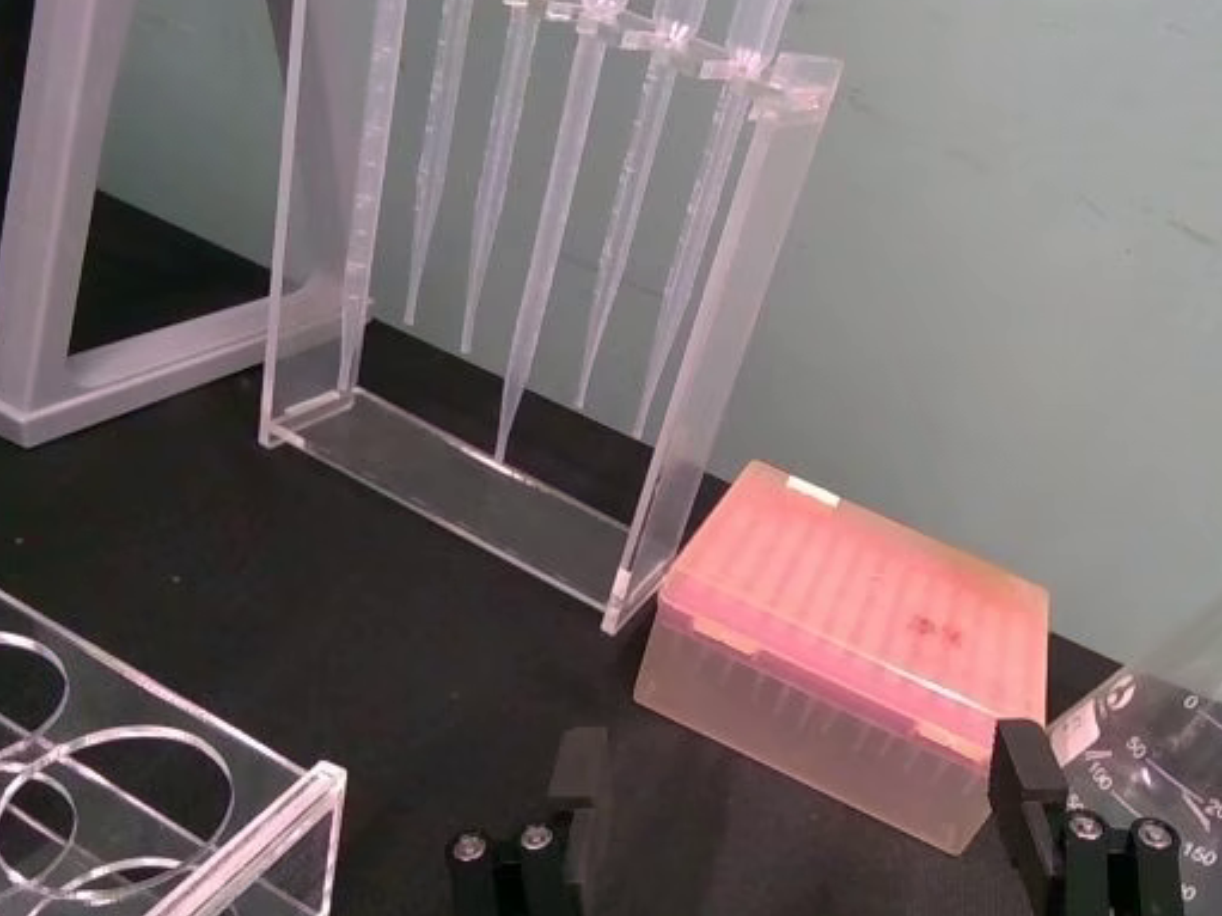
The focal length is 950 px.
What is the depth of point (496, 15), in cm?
68.1
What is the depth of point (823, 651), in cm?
27.9
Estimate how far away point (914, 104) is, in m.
0.628
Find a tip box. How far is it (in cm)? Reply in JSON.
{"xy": [840, 651], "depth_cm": 27.8}
